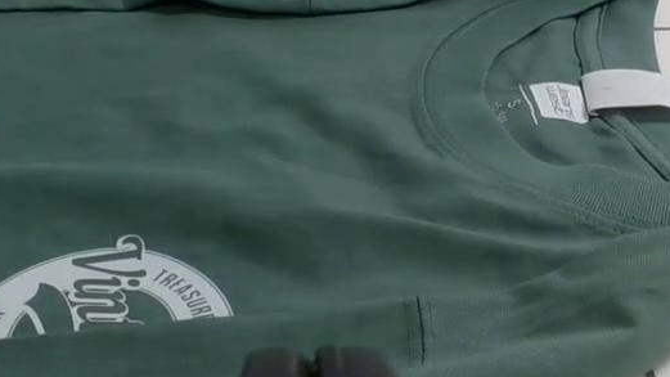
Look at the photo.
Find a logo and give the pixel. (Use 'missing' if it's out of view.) x=99, y=290
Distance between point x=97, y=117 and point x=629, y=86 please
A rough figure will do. Around 20 centimeters.
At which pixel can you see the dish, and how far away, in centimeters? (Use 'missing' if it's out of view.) missing
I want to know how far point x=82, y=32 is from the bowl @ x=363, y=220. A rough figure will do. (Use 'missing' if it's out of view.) missing
